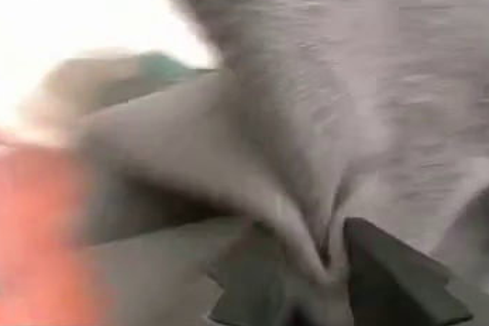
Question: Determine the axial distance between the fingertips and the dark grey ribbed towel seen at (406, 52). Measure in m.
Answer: 0.061

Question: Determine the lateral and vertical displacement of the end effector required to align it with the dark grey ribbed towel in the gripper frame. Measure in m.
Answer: right: 0.036, up: 0.034

